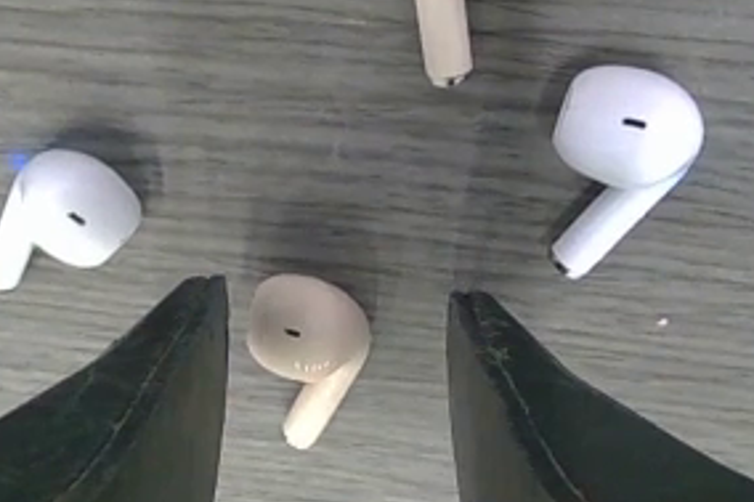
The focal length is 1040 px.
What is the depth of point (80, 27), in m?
0.146
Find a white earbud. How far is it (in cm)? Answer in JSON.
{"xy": [627, 131], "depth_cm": 12.6}
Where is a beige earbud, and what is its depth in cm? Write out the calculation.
Location: (309, 330)
Edge pixels: (270, 370), (368, 330)
Apparent size = √((368 - 270)² + (370 - 330)²) = 106 px
Actual size ≈ 1.5 cm
Distance from the camera = focal length × actual size / apparent size = 1040 × 1.5 / 106 = 14.7 cm
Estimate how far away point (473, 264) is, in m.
0.151
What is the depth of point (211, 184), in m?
0.153
